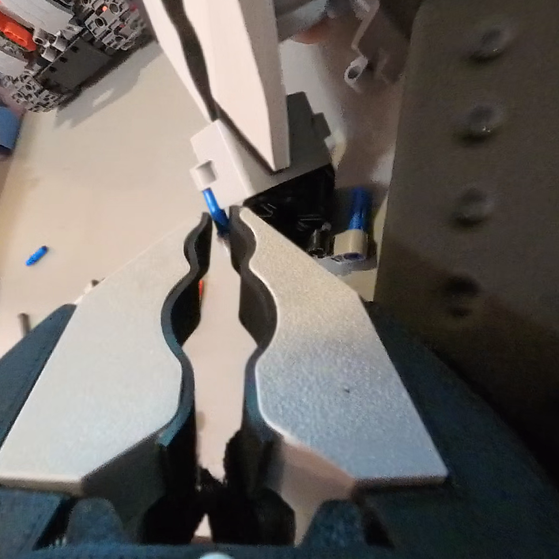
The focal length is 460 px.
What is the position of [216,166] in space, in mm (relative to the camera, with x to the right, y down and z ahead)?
(-20, -34, 137)

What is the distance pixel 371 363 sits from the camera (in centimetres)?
8.5

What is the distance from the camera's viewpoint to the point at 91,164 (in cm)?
29.7

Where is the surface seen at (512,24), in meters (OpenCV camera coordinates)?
(0.056, -0.063, 0.121)

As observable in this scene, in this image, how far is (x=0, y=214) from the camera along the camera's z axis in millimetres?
390

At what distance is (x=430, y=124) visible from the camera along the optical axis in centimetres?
12.8

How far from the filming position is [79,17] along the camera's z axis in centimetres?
26.1

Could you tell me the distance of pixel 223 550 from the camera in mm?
54

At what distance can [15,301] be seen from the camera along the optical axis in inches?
12.65

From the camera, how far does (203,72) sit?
0.136m

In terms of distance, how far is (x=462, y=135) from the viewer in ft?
0.400
